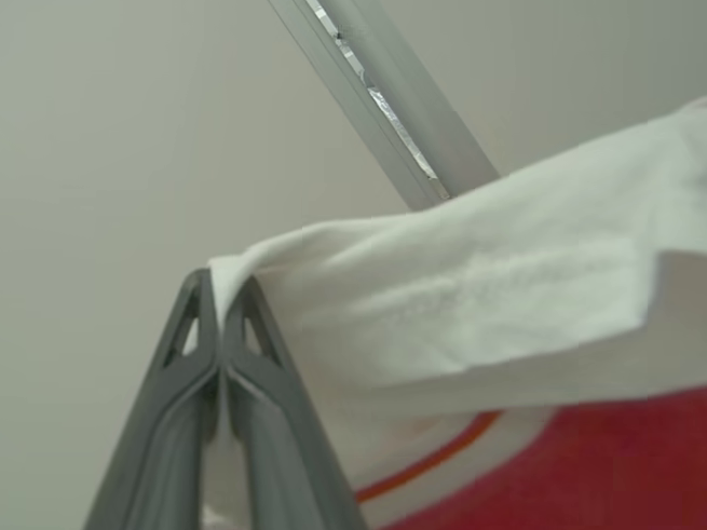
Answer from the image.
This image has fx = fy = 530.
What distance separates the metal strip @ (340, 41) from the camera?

roughly 43.7 centimetres

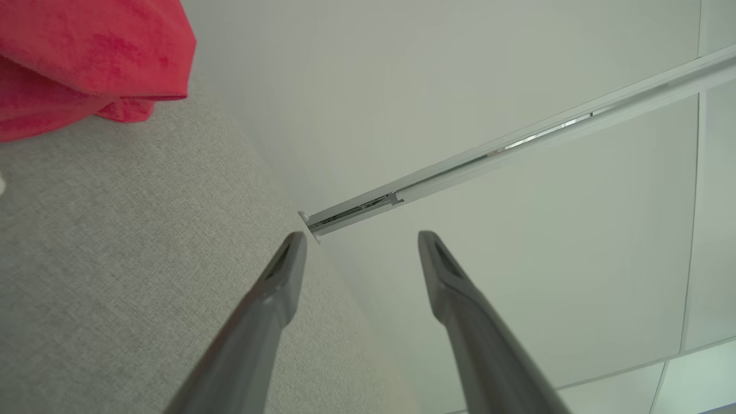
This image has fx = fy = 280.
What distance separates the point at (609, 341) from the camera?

roughly 100.9 centimetres

